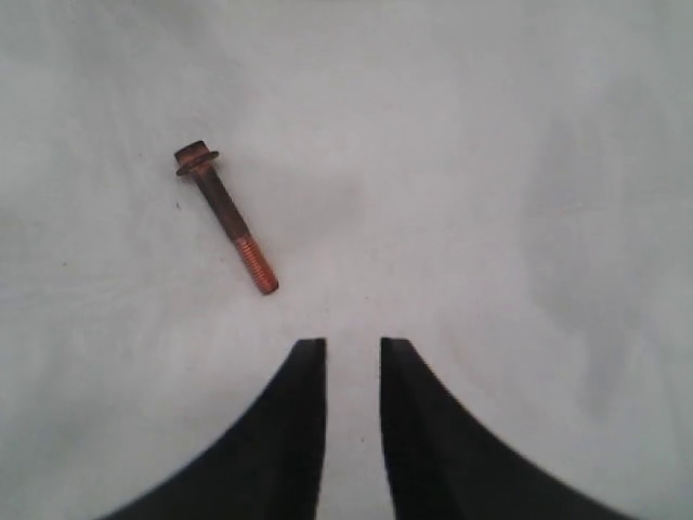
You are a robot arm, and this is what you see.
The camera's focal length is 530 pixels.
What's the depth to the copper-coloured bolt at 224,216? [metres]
About 0.24 m.

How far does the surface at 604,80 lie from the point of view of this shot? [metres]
About 0.39 m.

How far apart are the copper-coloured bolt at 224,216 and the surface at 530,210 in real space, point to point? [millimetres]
About 196 mm.

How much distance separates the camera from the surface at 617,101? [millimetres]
About 394 mm.

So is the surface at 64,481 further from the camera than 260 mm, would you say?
No.

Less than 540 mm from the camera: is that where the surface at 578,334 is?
Yes.

